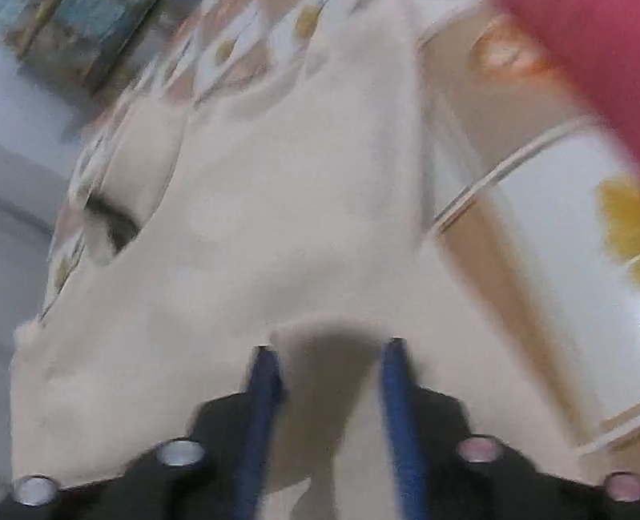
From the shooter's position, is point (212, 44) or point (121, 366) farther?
point (212, 44)

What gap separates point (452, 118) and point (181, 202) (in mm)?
179

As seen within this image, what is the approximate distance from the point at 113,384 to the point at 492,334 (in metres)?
0.245

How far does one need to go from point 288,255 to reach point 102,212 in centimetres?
21.3

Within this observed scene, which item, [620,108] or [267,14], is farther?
[267,14]

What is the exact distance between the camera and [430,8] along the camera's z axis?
8.90 inches

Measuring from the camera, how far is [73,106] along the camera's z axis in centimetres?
198.3

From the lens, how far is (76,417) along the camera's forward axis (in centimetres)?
31.0

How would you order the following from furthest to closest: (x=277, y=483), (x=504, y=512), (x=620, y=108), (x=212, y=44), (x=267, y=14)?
(x=212, y=44) → (x=267, y=14) → (x=277, y=483) → (x=620, y=108) → (x=504, y=512)

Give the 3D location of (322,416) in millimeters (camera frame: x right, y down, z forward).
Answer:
(1, 56, 172)

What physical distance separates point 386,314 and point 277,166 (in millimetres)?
114

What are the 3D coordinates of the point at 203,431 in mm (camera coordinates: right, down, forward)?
(-23, 33, 91)

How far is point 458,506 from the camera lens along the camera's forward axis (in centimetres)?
7.1

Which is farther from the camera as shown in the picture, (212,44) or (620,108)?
(212,44)

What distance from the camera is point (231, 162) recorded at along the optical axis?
0.278 metres

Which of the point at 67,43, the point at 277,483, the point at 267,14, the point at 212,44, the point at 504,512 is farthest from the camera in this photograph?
the point at 67,43

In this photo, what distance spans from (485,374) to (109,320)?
277 mm

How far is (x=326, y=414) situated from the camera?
0.171 metres

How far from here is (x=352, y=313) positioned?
0.590ft

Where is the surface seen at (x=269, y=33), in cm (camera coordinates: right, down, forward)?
(-4.3, -19.2, 38.8)

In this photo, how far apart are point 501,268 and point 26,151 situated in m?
1.980

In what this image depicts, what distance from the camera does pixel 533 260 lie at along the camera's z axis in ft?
0.466

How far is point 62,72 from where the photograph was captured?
1711mm
